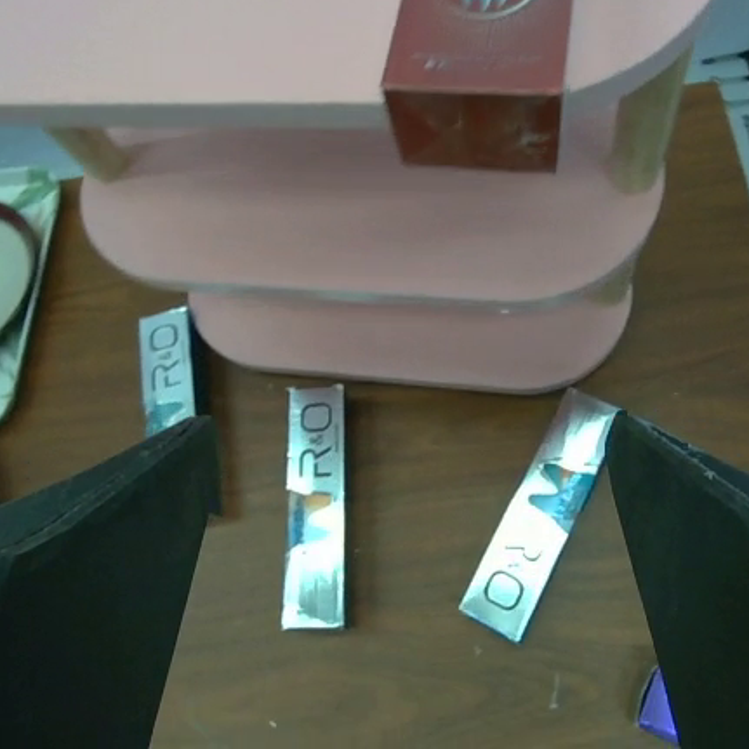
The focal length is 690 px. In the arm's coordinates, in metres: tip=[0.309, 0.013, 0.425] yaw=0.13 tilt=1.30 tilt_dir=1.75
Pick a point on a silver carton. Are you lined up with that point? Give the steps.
Silver carton: at (532, 532)
Where the gripper would land if it went straight down: (502, 579)
Offset right in the image ~ 0.023 m
Offset up in the image ~ 0.032 m
Image right, in the arm's axes = (cos(yaw), sin(yaw)) = (cos(0.13), sin(0.13)) = (0.992, 0.130)
Image up, in the arm's axes = (-sin(yaw), cos(yaw)) = (-0.130, 0.992)
Move = offset right * image right + offset up * image up = 0.023 * (0.992, 0.130) + 0.032 * (-0.130, 0.992) = (0.019, 0.035) m
New position = tip + move = (0.309, 0.013) + (0.019, 0.035) = (0.328, 0.048) m
Distance to move = sqrt(0.019**2 + 0.035**2) = 0.040 m
Lined up (within 0.02 m)? 0.040 >= 0.02, so no
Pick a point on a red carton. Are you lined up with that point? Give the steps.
Red carton: at (475, 72)
Where the gripper would land if it went straight down: (502, 579)
Offset right in the image ~ 0.017 m, after correcting for the viewing angle (in raw pixels, the point is left of the landing spot)
Offset up in the image ~ 0.113 m
Image right, in the arm's axes = (cos(yaw), sin(yaw)) = (cos(0.13), sin(0.13)) = (0.992, 0.130)
Image up, in the arm's axes = (-sin(yaw), cos(yaw)) = (-0.130, 0.992)
Move = offset right * image right + offset up * image up = 0.017 * (0.992, 0.130) + 0.113 * (-0.130, 0.992) = (0.002, 0.114) m
New position = tip + move = (0.309, 0.013) + (0.002, 0.114) = (0.311, 0.127) m
Distance to move = sqrt(0.002**2 + 0.114**2) = 0.114 m
Lined up (within 0.02 m)? 0.114 >= 0.02, so no
